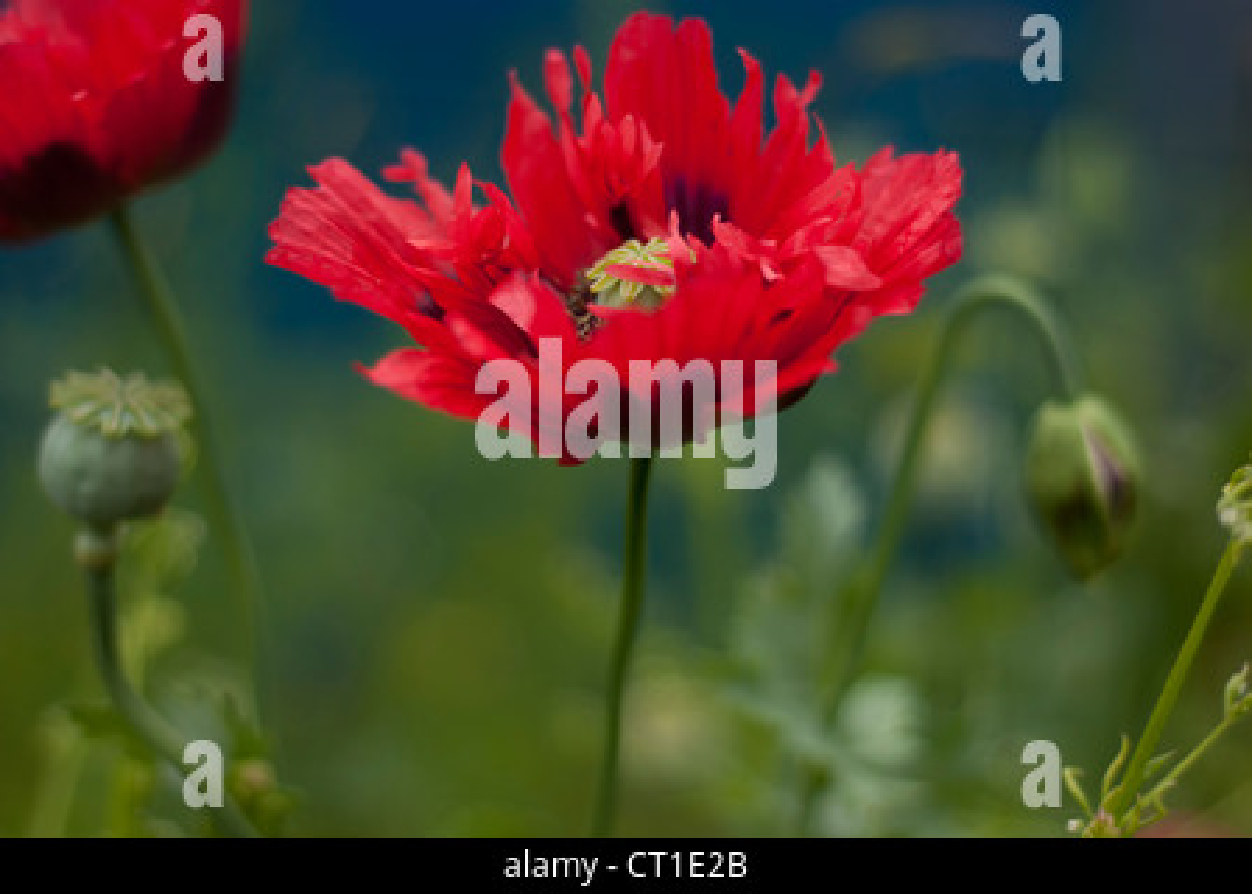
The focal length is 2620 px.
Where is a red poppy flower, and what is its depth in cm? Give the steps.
Location: (632, 233)
Edges: (275, 261), (951, 205)
Apparent size = √((951 - 275)² + (261 - 205)²) = 678 px
Physical size ≈ 10.0 cm
Distance = focal length × physical size / apparent size = 2620 × 10.0 / 678 = 38.6 cm
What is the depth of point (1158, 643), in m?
0.582
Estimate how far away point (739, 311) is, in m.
0.356
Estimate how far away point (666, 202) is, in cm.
41.3
